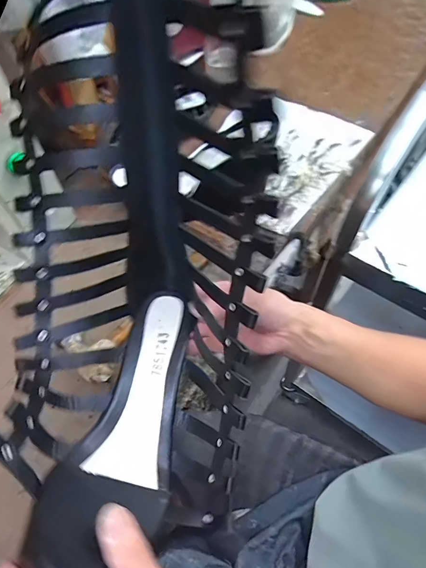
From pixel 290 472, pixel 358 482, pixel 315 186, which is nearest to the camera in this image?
pixel 358 482

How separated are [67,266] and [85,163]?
0.08 metres

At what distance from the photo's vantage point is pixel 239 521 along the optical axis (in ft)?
1.42

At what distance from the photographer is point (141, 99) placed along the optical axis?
26.1cm

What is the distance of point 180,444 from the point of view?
0.30 meters

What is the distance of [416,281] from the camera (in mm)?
691

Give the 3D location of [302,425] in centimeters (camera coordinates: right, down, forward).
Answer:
(26.2, 43.1, 103.8)

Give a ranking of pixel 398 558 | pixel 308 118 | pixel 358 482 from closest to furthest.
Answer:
pixel 398 558
pixel 358 482
pixel 308 118

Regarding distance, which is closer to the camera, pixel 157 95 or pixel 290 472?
pixel 157 95

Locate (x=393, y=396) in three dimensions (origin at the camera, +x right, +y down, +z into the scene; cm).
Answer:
(18.7, 12.1, 37.0)

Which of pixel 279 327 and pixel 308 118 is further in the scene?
pixel 308 118

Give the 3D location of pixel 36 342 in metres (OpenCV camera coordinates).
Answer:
(-0.148, 0.052, 0.292)

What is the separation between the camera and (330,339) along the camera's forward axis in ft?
1.21

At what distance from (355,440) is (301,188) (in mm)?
760

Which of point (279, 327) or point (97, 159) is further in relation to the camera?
point (279, 327)

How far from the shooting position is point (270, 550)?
1.314 ft

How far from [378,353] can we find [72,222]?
0.32 m

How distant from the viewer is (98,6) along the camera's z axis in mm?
246

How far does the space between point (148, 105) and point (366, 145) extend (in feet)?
1.65

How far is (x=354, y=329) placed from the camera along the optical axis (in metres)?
0.38

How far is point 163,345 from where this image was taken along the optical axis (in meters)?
0.34

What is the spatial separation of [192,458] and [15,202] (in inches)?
10.13

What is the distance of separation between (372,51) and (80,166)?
86.1cm
